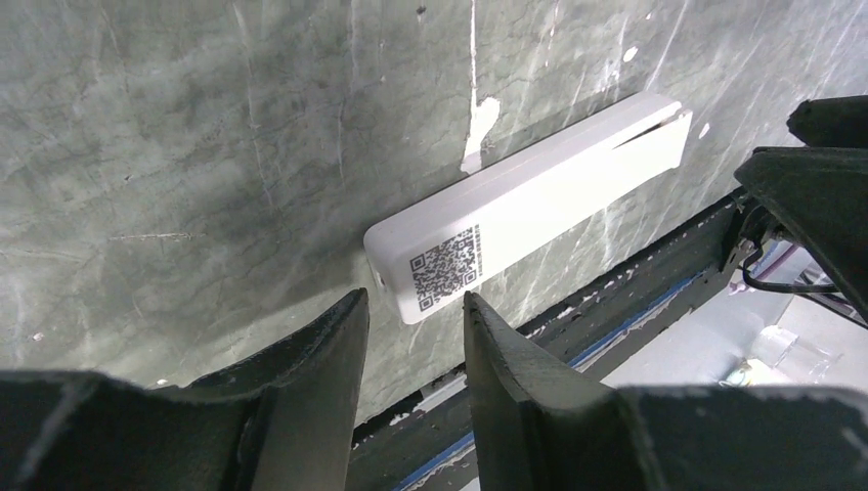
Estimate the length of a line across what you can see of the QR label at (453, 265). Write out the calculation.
True size ≈ 2.7 cm
Opposite edges: (415, 286), (480, 251)
Apparent size = √((480 − 415)² + (286 − 251)²) = 74 px
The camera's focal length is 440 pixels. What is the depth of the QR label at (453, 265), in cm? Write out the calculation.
Distance from the camera = focal length × true size ÷ apparent size = 440 × 2.7 ÷ 74 = 16.1 cm
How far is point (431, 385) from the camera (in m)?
0.231
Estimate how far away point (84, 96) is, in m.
0.092
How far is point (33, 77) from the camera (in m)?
0.086
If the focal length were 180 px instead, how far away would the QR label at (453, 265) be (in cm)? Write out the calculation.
Distance from the camera = focal length × true size ÷ apparent size = 180 × 2.7 ÷ 74 = 6.6 cm
